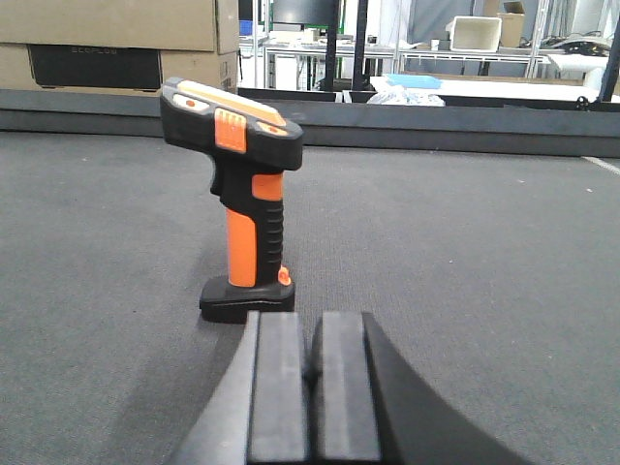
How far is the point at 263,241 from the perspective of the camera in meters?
0.372

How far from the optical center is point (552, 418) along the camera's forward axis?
1.019 feet

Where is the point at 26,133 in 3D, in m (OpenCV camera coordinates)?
(-0.559, -0.168, 0.950)

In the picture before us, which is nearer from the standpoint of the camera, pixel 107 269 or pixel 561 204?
pixel 107 269

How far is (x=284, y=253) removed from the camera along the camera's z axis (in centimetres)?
51.1

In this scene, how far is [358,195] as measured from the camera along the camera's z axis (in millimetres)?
687

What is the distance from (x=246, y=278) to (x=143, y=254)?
6.55 inches

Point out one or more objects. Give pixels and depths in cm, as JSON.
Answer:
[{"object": "scanner gun", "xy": [243, 207], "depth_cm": 36.1}]

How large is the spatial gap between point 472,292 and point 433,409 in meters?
0.394

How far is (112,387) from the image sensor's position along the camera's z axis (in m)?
0.320

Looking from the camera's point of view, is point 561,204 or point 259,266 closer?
point 259,266

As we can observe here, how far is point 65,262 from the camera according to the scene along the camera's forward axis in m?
0.475

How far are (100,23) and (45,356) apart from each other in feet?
2.464

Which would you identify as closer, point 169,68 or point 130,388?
point 130,388

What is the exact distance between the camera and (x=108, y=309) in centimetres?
40.2

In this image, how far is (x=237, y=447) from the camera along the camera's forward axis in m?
0.074

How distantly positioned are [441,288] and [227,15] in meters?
0.735

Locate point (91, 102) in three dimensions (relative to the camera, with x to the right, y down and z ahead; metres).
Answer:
(-0.422, -0.224, 0.928)
